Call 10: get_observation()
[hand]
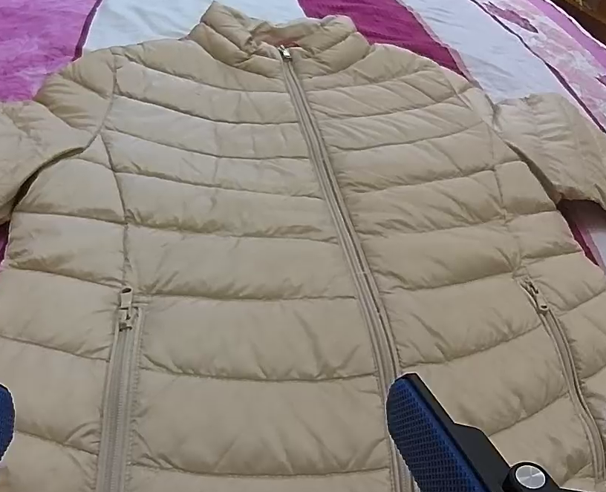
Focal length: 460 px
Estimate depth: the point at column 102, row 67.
36.0 cm.
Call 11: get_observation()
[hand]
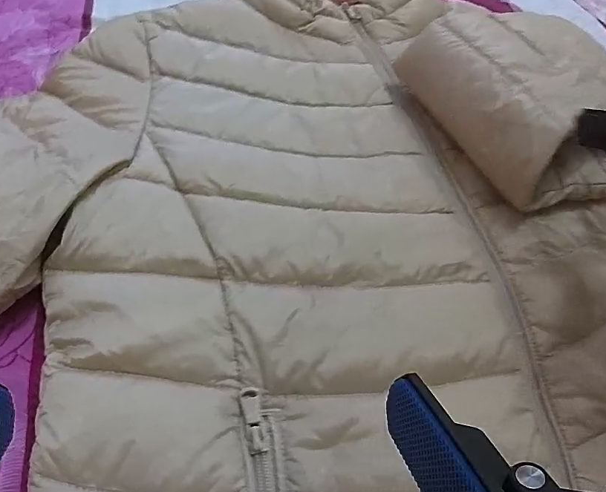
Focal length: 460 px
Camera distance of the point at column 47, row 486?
12.4 cm.
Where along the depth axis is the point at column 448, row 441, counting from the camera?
8.5 cm.
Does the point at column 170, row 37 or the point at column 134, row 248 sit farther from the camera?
The point at column 170, row 37.
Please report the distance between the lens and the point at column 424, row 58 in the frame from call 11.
26.6 cm.
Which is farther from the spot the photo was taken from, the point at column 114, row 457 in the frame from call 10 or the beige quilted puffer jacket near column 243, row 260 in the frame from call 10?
The beige quilted puffer jacket near column 243, row 260 in the frame from call 10.
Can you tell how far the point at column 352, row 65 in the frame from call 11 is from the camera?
30.7 cm.
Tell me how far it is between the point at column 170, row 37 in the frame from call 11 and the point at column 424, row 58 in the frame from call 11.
17.1 cm.
